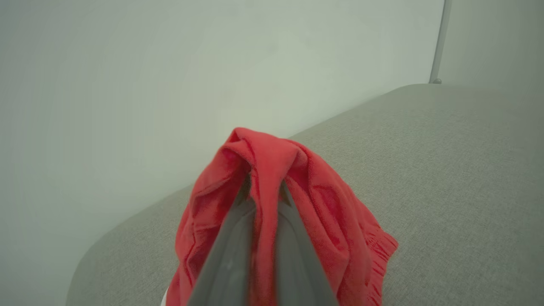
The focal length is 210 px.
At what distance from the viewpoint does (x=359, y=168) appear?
33.1 cm

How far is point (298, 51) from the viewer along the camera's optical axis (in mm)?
432

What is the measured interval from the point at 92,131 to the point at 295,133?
1.294 feet

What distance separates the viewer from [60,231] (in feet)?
1.076

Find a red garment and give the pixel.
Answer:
(323, 212)

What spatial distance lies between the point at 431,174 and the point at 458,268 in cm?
15.3

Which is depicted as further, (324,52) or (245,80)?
(324,52)

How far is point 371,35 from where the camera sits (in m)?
0.526

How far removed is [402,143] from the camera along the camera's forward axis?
1.236 feet

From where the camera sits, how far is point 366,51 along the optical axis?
0.543 metres

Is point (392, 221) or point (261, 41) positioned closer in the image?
point (392, 221)

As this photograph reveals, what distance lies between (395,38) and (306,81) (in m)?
0.348

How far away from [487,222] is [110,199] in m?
0.536

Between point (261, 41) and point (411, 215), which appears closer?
point (411, 215)

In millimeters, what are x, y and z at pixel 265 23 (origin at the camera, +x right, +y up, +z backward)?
(-12, 265, -373)

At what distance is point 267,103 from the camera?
0.444 m

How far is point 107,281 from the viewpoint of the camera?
7.72 inches

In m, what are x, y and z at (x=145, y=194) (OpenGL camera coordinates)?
(-0.235, -0.047, -0.382)
